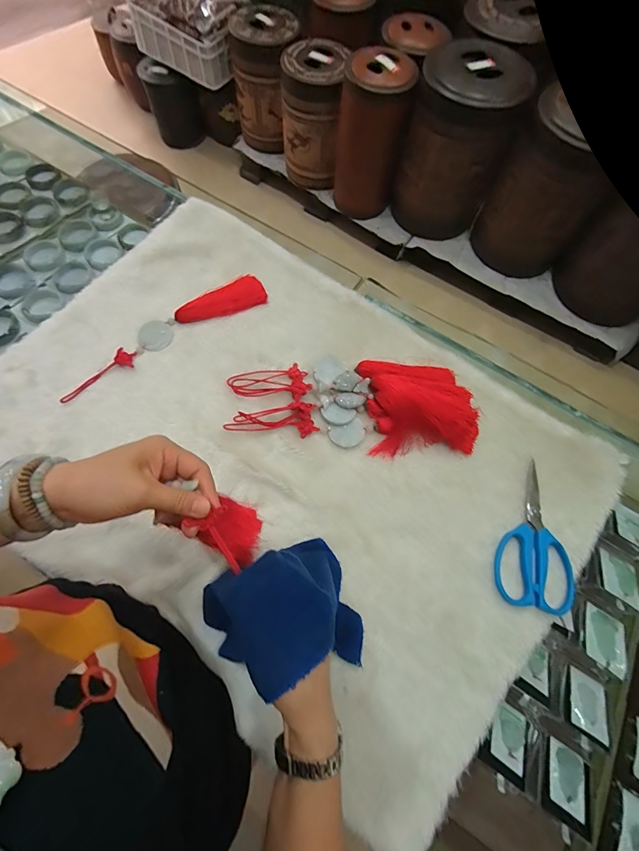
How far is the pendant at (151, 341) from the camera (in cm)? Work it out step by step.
Edge pixels: (61, 397), (267, 294)
Real span ≈ 34.0 cm
Span in the image = √((267 - 61)² + (397 - 294)²) = 230 px
Focal length ≈ 360 px
Distance from the camera = focal length × real span / span in the image = 360 × 34.0 / 230 = 53.2 cm
